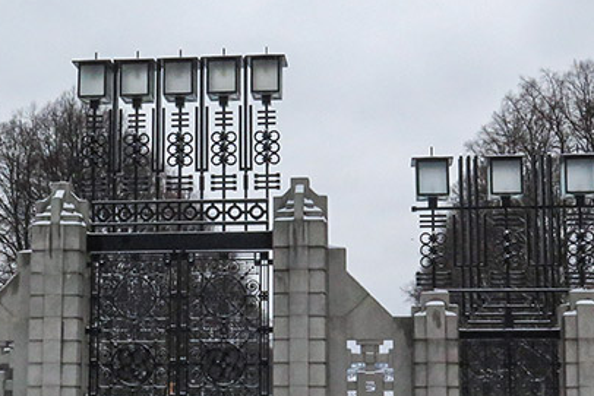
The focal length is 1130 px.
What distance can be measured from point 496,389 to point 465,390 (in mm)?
12815

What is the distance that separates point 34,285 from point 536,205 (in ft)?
29.9

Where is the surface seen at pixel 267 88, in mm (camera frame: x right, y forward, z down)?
(-551, 20627, -1979)

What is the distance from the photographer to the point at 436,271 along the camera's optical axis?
787 inches

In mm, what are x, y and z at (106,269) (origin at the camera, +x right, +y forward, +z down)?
(-3376, 19838, 1266)

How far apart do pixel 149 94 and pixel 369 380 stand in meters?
6.60

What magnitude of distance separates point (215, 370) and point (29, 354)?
321cm

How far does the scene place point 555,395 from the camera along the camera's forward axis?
2061 cm

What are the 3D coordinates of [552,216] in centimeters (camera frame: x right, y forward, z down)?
(468, 2112, 36)

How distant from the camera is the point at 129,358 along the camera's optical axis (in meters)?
19.3

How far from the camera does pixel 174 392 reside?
19054 millimetres

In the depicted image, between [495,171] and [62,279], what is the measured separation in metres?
7.77

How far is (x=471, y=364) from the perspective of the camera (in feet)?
69.6

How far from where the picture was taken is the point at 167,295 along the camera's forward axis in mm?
19641

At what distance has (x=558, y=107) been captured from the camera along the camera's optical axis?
40.7m

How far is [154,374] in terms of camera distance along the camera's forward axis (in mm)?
19297

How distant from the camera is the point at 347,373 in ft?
62.9

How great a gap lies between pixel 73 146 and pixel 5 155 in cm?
827
